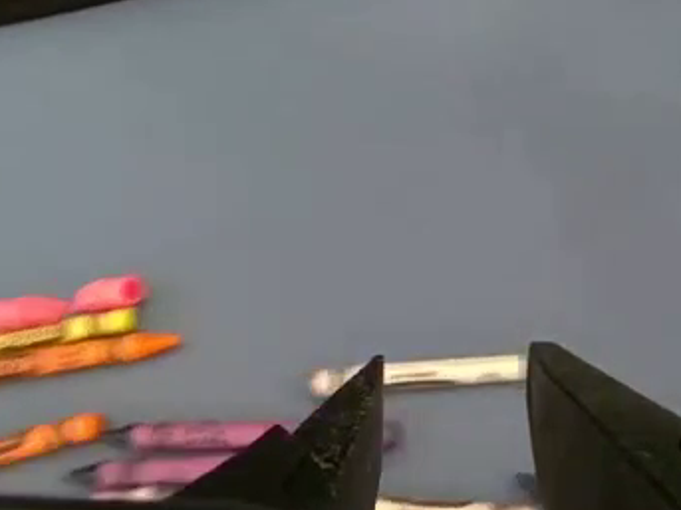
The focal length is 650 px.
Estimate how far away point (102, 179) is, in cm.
26.1
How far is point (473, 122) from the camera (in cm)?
26.9
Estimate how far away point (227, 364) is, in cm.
21.4
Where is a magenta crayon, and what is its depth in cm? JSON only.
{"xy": [151, 435], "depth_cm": 19.4}
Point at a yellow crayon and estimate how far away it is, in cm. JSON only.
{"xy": [78, 328], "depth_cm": 21.6}
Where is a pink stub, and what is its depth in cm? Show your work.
Pixel: (112, 294)
Opposite edges: (74, 297), (147, 288)
Apparent size = sqrt((147 - 74)**2 + (297 - 288)**2) = 74 px
Physical size ~ 2.5 cm
Distance = focal length * physical size / apparent size = 650 * 2.5 / 74 = 22.0 cm
